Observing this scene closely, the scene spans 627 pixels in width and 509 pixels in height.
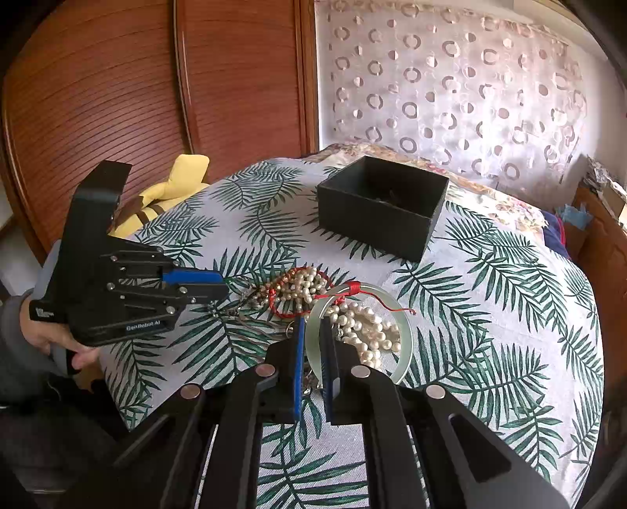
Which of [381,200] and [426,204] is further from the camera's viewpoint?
[381,200]

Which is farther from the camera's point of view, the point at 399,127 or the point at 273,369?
the point at 399,127

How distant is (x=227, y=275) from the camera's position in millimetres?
241

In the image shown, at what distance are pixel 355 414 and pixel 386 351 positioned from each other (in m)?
0.114

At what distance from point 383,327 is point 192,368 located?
0.157m

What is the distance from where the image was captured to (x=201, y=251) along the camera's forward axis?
0.898 ft

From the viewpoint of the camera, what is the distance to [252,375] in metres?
0.075

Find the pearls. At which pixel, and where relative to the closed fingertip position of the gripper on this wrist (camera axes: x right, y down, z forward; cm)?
(365, 325), offset (3.9, 1.1, 5.0)

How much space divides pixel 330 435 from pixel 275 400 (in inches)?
3.64

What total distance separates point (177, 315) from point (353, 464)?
0.519 feet

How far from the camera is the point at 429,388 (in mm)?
66

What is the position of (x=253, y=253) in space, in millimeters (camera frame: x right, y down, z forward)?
(-65, -11, 264)

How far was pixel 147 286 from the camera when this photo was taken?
236mm

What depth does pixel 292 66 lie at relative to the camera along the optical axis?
968 mm

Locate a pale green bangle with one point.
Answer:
(396, 309)

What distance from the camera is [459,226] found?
283 millimetres

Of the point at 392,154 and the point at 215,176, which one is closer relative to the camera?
the point at 215,176

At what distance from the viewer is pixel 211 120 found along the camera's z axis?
0.796 m

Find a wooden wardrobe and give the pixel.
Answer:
(118, 98)

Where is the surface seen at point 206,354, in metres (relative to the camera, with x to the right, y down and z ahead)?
(-0.087, 0.074, 0.175)
